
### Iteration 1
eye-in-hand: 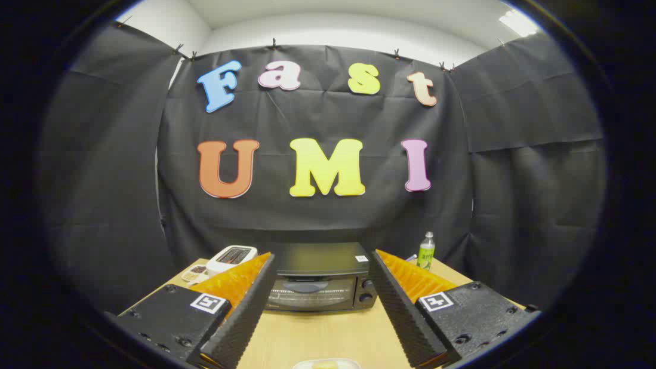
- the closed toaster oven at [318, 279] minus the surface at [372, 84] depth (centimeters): -59.7
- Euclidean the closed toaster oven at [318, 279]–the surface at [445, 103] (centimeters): 140.3

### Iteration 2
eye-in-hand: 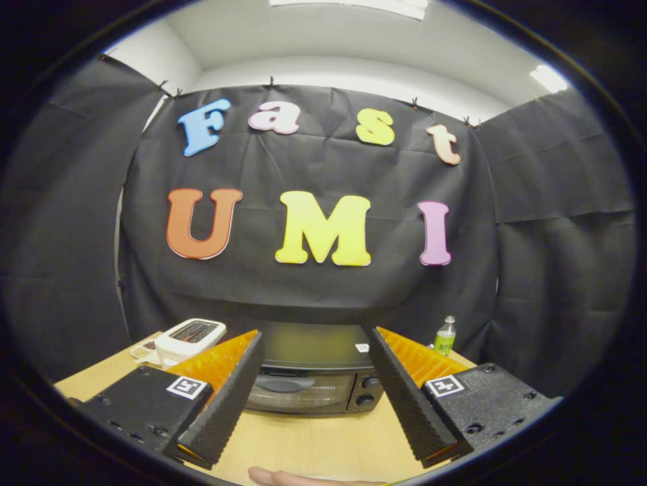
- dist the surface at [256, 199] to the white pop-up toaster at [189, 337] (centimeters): 63.9
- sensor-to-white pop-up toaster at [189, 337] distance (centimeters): 43.0

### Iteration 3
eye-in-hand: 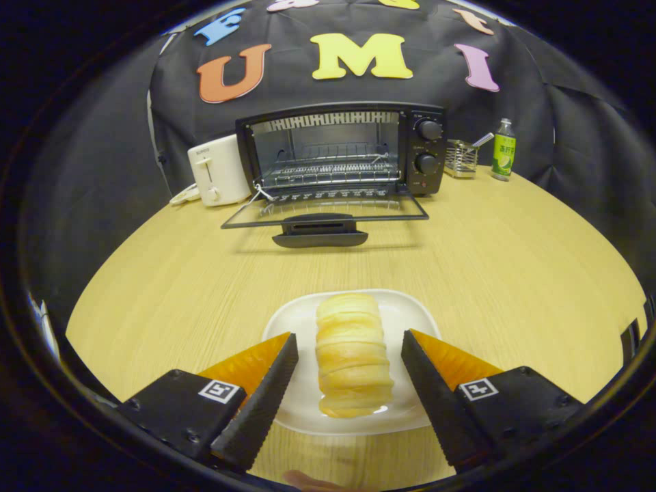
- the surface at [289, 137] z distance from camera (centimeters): 44.2
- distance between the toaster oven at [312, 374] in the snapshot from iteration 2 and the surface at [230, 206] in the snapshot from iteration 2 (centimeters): 75.9
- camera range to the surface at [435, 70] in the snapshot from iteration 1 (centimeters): 112.0
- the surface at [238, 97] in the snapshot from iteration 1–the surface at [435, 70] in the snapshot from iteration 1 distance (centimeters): 145.5
